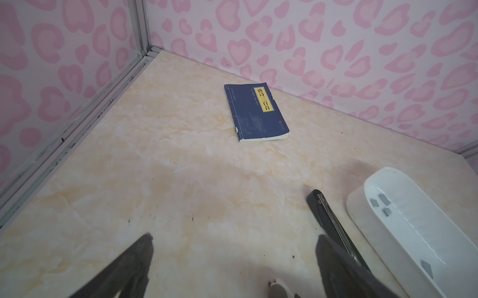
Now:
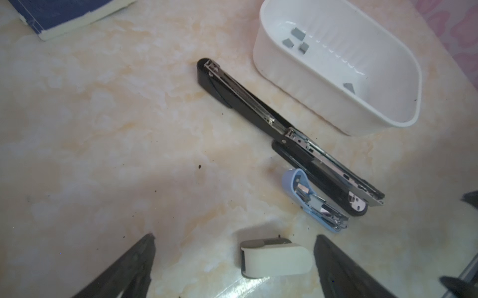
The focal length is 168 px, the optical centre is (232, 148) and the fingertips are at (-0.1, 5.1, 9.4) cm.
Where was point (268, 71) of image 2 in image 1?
[357, 217]
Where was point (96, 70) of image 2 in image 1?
[256, 166]
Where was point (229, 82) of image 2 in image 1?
[329, 212]
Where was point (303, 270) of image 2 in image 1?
out of view
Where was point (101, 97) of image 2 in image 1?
[253, 181]
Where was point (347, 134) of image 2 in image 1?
out of view
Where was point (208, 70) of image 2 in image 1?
[319, 198]
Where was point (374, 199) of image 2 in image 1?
out of view
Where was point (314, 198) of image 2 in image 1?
out of view
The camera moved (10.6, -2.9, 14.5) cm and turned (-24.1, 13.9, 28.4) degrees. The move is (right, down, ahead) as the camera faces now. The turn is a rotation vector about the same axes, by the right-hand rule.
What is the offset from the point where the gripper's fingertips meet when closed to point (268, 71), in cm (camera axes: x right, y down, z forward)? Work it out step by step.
Match in image 1: (357, 217)
Lens distortion: small
Without the rotation = (357, 217) rotated by (24.1, -13.9, -28.4) degrees = (301, 93)
Parallax in x = 301 − 268 = 33 px
Pixels from centre = 301 − 232 = 69 px
Depth = (focal length × move right − pixels from centre × move ahead) ÷ parallax = (168 × 10.6 − 69 × 14.5) ÷ 33 = (1780.8 − 1000.5) ÷ 33 = 780.3 ÷ 33 = 23.6 cm
Right of the camera ≈ 5.1 cm
Down from the camera ≈ -10.2 cm
From the fingertips = (right, down, depth) − fingertips = (5.1, -10.2, 23.6) − (-0.1, 5.1, 9.4) = (5.2, -15.3, 14.2) cm
Is that point where the fingertips would close? no
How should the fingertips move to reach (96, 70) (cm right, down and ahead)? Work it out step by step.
Match in image 1: (256, 166)
Lens distortion: small
Without the rotation = (256, 166) rotated by (24.1, -13.9, -28.4) degrees = (204, 92)
Parallax in x = 204 − 96 = 108 px
Pixels from centre = 204 − 232 = -28 px
Depth = (focal length × move right − pixels from centre × move ahead) ÷ parallax = (168 × 10.6 − (-28) × 14.5) ÷ 108 = (1780.8 − (-406)) ÷ 108 = 2186.8 ÷ 108 = 20.2 cm
Right of the camera ≈ -16.4 cm
Down from the camera ≈ -8.9 cm
From the fingertips = (right, down, depth) − fingertips = (-16.4, -8.9, 20.2) − (-0.1, 5.1, 9.4) = (-16.3, -14.0, 10.8) cm
Is that point where the fingertips would close? no
